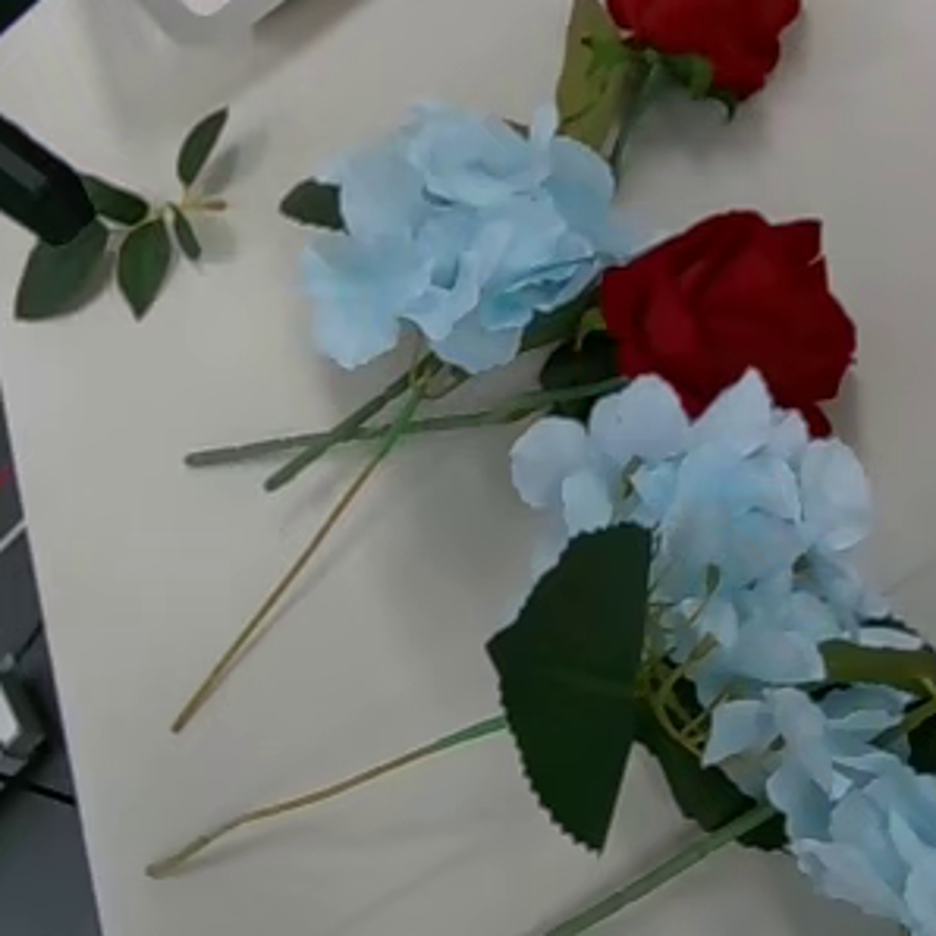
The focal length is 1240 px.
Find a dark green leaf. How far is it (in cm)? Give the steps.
Location: (566, 683)
Endpoints: (551, 814), (574, 539)
Apparent size = sqrt((574 - 551)^2 + (814 - 539)^2) = 276 px
Physical size: about 6.9 cm
Distance = focal length * physical size / apparent size = 1240 * 6.9 / 276 = 31.0 cm
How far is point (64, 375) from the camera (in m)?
0.637
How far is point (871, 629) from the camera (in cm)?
36.8
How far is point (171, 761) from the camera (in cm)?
50.5
